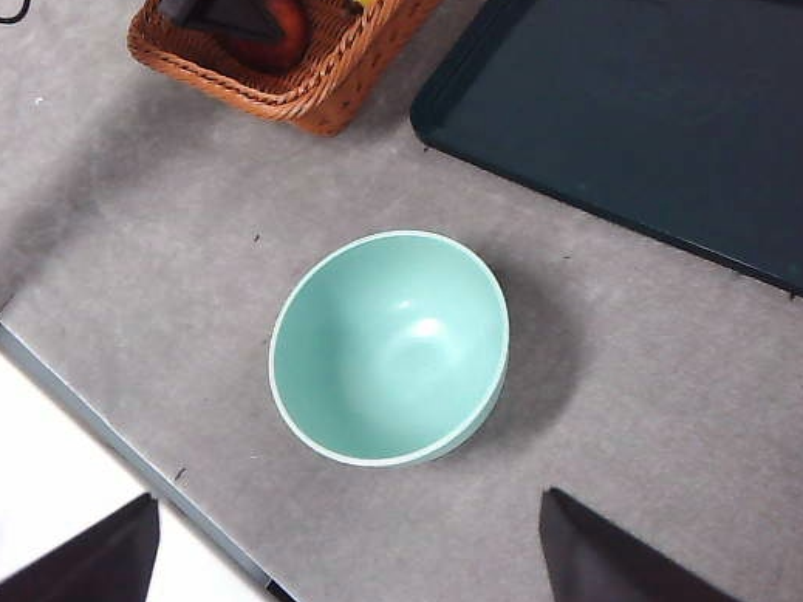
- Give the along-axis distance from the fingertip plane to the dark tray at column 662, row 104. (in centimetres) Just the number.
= 29.4
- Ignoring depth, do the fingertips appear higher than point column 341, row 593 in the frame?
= yes
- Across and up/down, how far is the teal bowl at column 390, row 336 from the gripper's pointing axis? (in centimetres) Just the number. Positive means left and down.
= (-2.2, 5.9)
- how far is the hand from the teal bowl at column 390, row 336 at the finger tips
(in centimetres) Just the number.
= 25.6
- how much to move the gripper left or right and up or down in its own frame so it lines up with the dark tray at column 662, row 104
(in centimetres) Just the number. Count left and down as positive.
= (-16.8, -5.7)
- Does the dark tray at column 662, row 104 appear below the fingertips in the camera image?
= no
